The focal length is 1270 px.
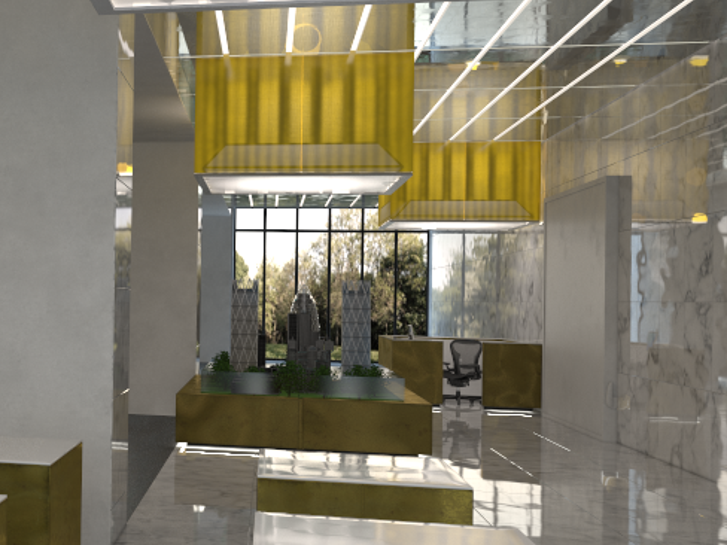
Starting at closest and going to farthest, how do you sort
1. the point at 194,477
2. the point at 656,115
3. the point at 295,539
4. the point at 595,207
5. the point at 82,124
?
the point at 295,539 → the point at 82,124 → the point at 194,477 → the point at 656,115 → the point at 595,207

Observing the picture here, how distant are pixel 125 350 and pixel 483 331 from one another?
2658 cm

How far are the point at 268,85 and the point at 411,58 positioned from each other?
2.00m

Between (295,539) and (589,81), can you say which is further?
(589,81)

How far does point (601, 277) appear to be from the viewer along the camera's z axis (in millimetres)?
24858

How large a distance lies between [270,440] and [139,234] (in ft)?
22.8

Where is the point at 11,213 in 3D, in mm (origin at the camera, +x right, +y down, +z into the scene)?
(-3082, -545, 11390)

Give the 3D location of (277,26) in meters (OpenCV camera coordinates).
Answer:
(-1.07, -3.24, 17.37)

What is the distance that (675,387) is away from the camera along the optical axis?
2125 centimetres

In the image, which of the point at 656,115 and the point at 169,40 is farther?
the point at 656,115

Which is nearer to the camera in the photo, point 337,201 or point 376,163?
point 376,163

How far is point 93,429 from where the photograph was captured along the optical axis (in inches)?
449

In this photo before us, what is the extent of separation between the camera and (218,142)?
763 inches

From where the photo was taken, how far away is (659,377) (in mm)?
22062

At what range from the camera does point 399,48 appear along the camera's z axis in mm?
19282

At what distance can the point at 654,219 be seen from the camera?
2244cm

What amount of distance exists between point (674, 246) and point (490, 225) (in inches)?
432

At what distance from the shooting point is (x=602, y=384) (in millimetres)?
24550

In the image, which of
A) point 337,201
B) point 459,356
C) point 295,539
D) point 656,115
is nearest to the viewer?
point 295,539

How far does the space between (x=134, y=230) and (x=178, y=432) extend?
6.63 m

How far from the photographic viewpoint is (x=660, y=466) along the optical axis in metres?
21.0

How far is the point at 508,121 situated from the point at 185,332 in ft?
24.8

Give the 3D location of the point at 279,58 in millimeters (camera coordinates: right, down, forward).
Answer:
(-1182, -3151, 19477)
